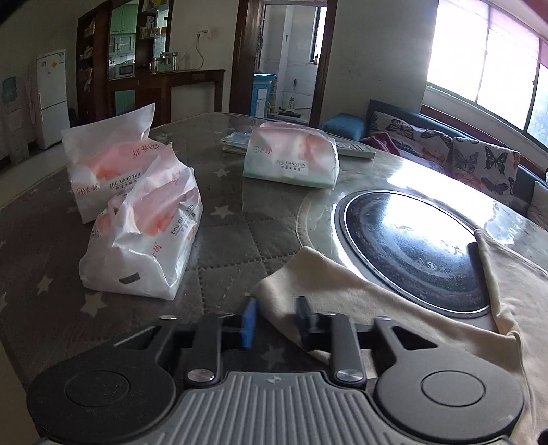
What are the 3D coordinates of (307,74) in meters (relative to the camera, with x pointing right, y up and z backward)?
(0.507, 2.501, -3.266)

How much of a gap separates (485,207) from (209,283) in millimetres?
537

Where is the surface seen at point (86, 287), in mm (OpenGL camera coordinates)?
(-140, -35, -152)

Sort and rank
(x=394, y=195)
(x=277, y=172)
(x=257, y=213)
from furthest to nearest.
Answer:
(x=394, y=195) → (x=277, y=172) → (x=257, y=213)

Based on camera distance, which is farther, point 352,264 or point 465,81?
point 465,81

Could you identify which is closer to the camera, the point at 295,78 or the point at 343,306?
the point at 343,306

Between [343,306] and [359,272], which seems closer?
[343,306]

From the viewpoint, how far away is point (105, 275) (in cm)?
13.8

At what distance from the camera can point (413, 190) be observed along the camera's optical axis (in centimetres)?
37.5

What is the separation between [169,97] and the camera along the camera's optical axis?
1530 mm

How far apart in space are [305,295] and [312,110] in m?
1.996

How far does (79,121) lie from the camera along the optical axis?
2.481 metres

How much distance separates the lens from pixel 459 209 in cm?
35.3

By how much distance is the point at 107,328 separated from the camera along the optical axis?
13.8 cm

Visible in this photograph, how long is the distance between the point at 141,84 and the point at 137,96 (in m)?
1.007

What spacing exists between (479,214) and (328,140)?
32.3cm

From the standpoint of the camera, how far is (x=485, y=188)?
1311 mm

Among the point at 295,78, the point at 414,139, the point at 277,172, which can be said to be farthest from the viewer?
the point at 295,78

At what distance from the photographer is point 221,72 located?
5.932 ft

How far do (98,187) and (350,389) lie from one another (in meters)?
0.250

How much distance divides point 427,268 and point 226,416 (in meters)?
0.244

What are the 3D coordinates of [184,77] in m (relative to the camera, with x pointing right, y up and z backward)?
(-0.641, 1.165, -1.477)

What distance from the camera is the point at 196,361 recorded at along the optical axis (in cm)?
6.9
